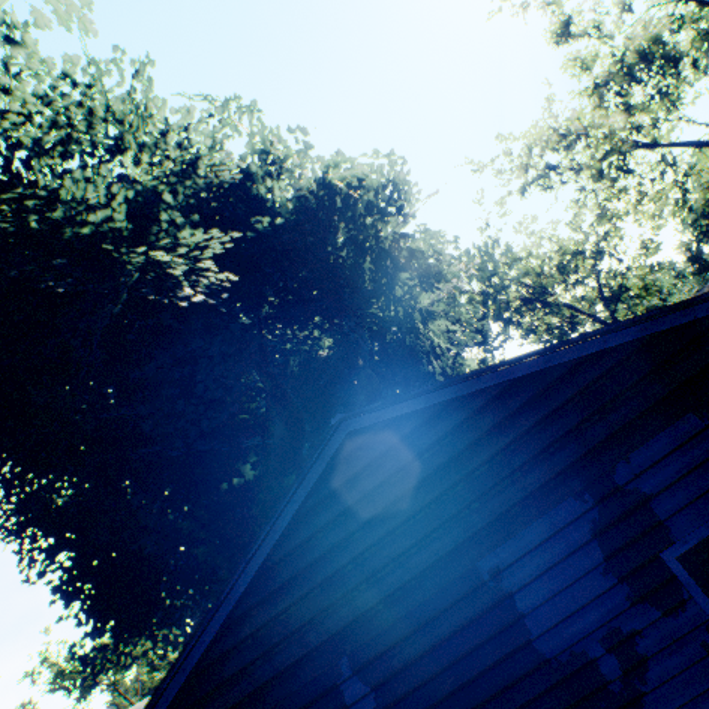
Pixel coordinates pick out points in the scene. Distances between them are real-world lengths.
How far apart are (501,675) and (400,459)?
2545 millimetres

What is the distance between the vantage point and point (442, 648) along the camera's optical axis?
547cm

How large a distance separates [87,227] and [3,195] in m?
3.69

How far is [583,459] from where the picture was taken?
519 cm

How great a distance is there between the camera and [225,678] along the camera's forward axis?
649 centimetres

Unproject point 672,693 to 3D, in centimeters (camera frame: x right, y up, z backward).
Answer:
(314, -333, -451)

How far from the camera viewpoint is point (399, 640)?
18.6 feet

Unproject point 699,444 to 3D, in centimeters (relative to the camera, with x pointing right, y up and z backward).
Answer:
(366, -95, -475)

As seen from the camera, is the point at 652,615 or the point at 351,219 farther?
the point at 351,219

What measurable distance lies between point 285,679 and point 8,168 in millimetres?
15831

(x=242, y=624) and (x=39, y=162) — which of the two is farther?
(x=39, y=162)

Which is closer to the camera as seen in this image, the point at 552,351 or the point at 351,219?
the point at 552,351

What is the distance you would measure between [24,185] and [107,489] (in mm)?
12881

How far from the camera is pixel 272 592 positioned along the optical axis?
644 cm

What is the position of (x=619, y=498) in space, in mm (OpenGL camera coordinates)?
(2891, -1561, -4979)

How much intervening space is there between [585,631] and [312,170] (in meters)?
21.5

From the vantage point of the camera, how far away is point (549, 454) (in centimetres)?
535

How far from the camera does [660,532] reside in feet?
15.6

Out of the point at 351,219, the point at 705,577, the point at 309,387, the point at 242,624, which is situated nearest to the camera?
the point at 242,624

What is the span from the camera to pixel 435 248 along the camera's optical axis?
1983 cm

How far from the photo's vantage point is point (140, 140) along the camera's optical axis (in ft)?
49.1

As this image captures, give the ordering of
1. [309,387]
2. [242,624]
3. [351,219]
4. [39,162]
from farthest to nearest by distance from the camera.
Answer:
1. [309,387]
2. [351,219]
3. [39,162]
4. [242,624]

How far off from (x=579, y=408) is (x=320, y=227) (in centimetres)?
1597
